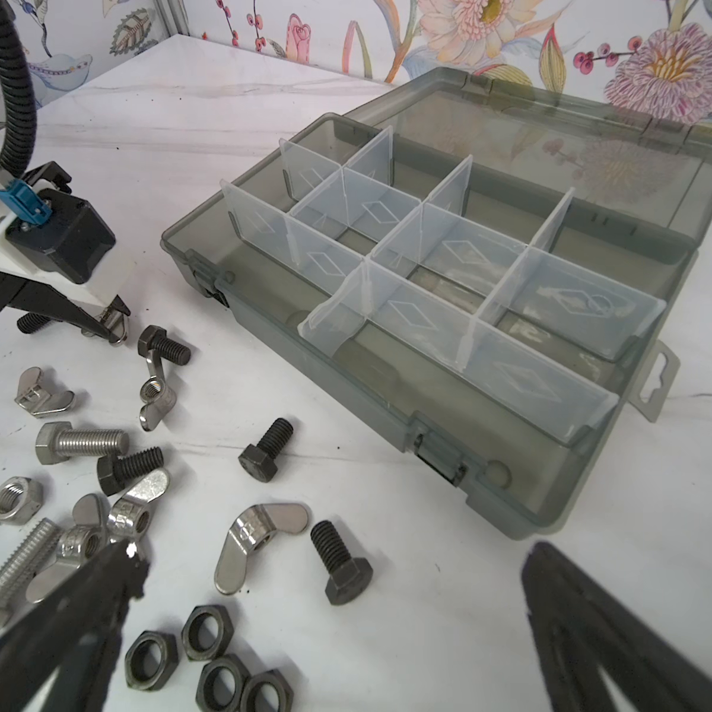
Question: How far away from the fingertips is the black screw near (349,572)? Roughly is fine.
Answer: about 11 cm

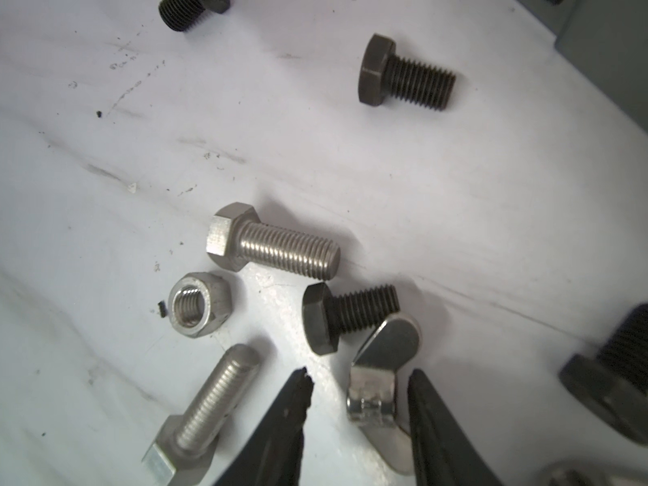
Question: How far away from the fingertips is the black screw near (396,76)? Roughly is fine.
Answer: about 10 cm

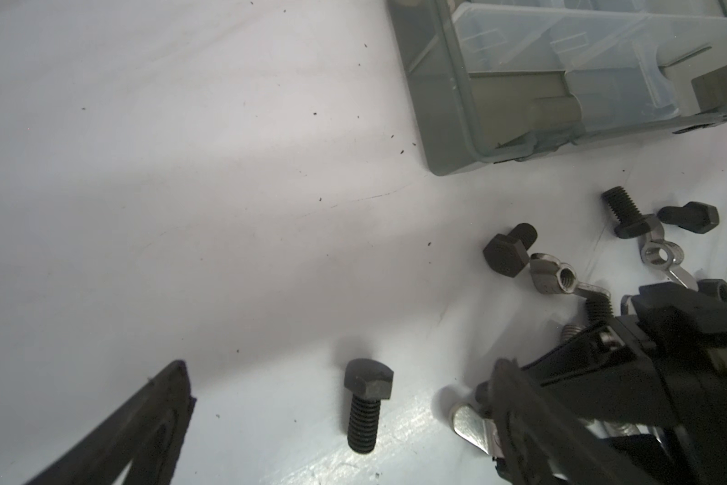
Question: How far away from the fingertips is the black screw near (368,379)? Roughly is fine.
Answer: about 5 cm

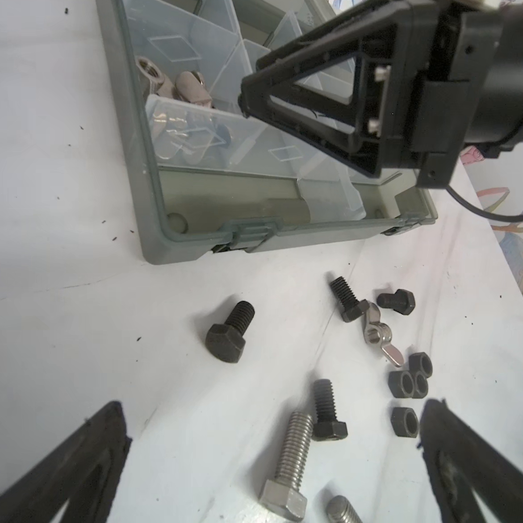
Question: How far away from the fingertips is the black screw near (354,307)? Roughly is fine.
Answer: about 16 cm

